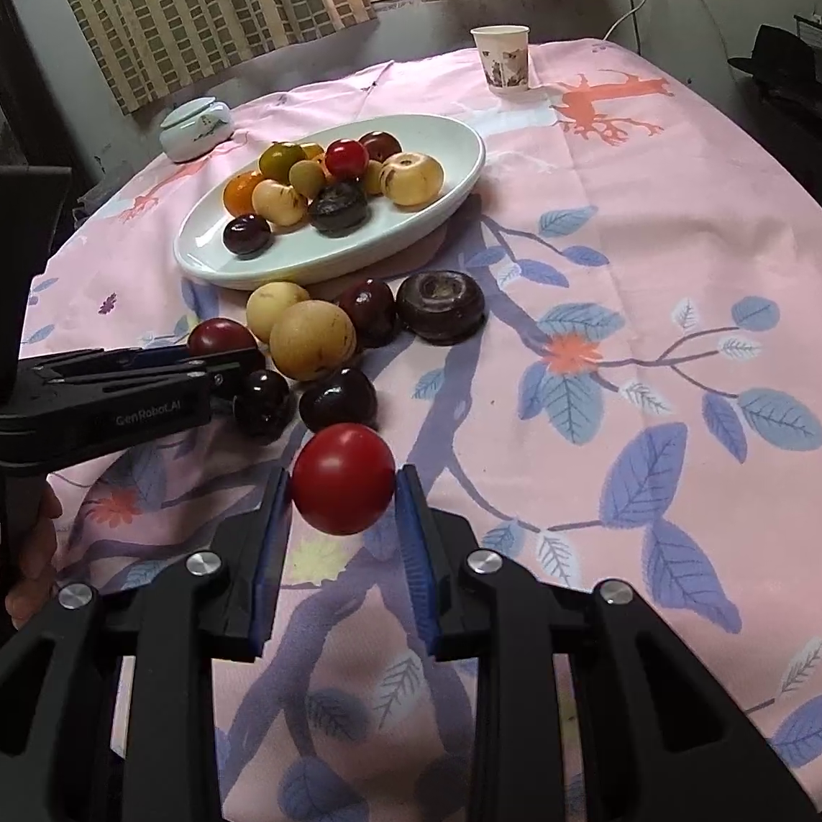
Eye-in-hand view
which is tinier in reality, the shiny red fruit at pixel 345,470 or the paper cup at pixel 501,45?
shiny red fruit

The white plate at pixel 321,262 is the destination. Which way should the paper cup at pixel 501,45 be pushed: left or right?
left

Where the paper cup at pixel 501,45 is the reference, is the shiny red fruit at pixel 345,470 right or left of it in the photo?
left

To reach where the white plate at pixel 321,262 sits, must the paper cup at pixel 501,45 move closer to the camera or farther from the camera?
closer

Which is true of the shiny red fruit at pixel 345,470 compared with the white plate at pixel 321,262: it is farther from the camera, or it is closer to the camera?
closer

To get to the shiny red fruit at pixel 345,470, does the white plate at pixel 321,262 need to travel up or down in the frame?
down

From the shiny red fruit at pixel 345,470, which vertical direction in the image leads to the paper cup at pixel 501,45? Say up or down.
up

